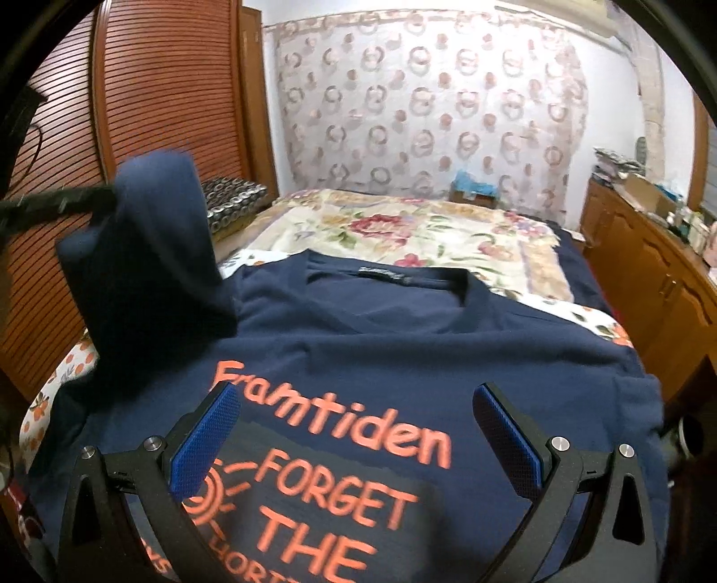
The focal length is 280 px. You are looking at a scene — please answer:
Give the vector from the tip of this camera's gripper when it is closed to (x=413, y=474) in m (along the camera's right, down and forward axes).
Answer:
(0.032, 0.060, 0.007)

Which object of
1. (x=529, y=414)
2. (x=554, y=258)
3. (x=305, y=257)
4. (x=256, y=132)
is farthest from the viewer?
(x=256, y=132)

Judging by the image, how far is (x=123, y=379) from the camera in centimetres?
19.1

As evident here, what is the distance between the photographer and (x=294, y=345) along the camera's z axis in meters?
0.212

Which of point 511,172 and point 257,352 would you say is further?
point 511,172

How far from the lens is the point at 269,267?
291 mm

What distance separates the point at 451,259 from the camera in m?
0.822

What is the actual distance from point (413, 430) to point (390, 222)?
0.999 meters

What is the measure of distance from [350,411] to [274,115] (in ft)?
7.575

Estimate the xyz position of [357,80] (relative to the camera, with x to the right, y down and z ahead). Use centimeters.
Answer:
(1.0, -156.5, 146.3)

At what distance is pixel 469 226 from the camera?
3.356ft

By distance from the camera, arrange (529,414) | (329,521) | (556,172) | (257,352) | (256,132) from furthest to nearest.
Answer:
(556,172) > (256,132) > (257,352) > (529,414) > (329,521)

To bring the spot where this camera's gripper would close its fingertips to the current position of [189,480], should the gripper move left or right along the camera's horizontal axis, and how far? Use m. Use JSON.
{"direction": "left", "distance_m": 0.049}

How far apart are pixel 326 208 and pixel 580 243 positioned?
5.581 ft

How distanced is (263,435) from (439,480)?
0.114 meters

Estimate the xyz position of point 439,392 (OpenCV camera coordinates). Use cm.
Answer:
(5.6, 5.8, 17.6)

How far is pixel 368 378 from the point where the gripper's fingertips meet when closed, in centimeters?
6.4

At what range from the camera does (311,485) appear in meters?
0.136

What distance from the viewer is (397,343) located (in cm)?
20.4

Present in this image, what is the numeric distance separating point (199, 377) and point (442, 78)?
2.009m

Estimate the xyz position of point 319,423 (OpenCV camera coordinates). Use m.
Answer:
(-0.024, 0.076, 0.170)

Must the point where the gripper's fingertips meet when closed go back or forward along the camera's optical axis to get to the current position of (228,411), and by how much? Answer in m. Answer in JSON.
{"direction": "back", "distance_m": 0.036}

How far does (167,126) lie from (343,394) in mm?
1090

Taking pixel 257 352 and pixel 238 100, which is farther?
pixel 238 100

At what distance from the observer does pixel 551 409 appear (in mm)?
148

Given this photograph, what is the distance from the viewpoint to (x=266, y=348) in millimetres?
216

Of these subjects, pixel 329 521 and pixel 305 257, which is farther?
pixel 305 257
